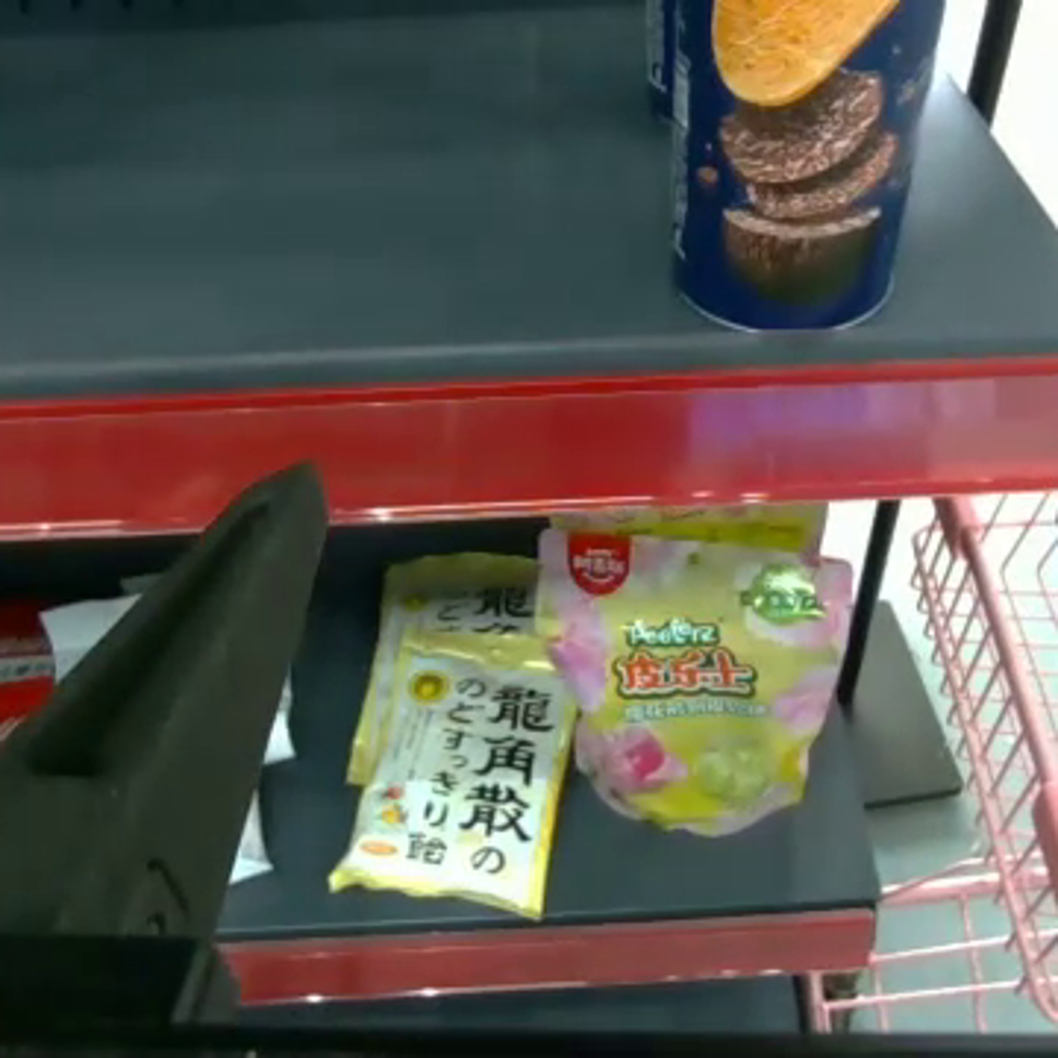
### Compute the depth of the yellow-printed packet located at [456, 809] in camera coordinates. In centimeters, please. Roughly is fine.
Roughly 61 centimeters

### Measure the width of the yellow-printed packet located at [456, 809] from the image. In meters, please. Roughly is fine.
Roughly 0.12 meters

